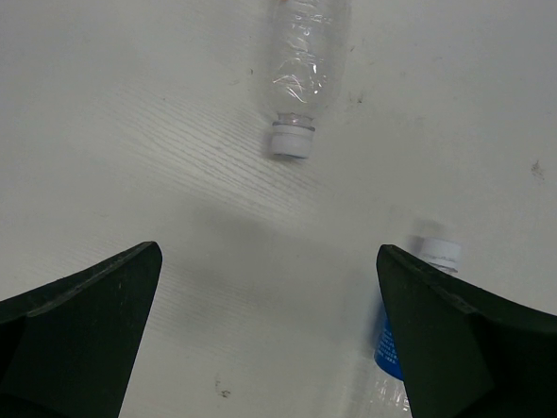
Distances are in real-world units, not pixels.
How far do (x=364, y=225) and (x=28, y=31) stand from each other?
0.301 m

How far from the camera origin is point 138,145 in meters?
0.286

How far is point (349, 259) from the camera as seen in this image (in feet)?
1.050

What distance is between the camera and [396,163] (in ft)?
1.061

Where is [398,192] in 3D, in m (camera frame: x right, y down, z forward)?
(0.107, -0.014, 0.325)

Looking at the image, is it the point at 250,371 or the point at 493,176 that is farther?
the point at 493,176

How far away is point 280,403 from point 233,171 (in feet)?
0.663

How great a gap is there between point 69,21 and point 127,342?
263 mm

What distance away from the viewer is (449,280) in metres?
0.101

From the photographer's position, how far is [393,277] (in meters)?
0.128

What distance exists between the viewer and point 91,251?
284 mm

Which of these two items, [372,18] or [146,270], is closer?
[146,270]

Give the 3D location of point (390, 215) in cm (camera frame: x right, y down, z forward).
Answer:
(9.9, 0.6, 32.5)

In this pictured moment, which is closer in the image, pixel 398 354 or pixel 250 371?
pixel 398 354

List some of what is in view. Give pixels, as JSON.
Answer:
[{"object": "plain clear bottle", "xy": [305, 61]}]

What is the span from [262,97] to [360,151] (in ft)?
0.309

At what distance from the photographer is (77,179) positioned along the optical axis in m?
0.280

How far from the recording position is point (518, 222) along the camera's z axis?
0.347m
